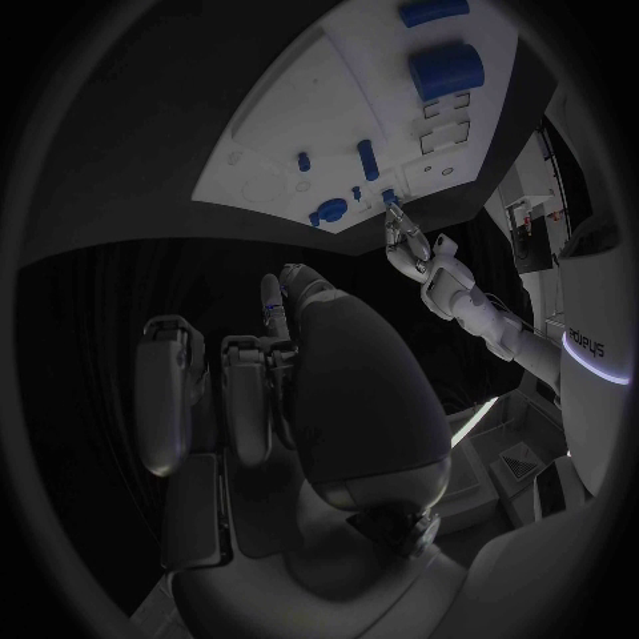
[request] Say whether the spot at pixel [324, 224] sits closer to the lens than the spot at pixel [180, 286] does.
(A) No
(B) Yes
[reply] (B)
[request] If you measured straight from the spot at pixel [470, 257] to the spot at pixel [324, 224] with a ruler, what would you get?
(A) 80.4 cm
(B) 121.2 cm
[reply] (B)
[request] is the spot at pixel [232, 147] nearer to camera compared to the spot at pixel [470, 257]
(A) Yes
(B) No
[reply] (A)
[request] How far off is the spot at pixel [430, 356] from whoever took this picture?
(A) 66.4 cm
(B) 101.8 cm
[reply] (B)
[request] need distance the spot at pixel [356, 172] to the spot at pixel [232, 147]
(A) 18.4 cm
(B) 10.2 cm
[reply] (A)
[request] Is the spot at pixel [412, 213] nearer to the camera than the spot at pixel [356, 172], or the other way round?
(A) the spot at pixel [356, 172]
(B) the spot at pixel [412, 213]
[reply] (A)
